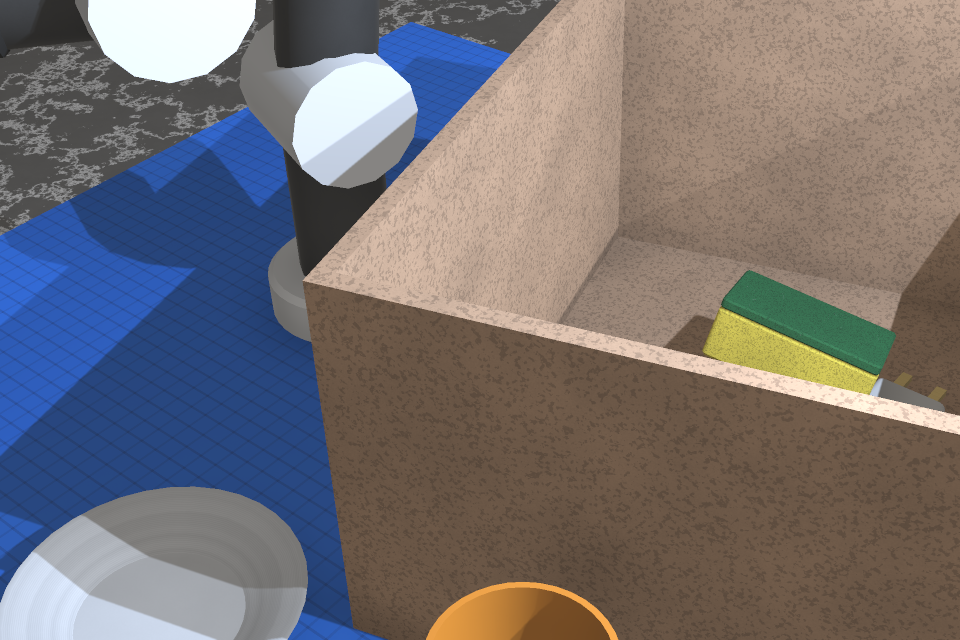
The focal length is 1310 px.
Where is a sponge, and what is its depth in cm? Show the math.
Location: (796, 336)
Endpoints: (719, 309), (877, 377)
Apparent size = √((877 − 719)² + (377 − 309)²) = 172 px
Real size ≈ 9.5 cm
Distance = focal length × real size / apparent size = 1310 × 9.5 / 172 = 72.4 cm
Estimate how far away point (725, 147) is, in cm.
87.8
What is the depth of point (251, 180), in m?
1.045
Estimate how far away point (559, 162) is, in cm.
79.4
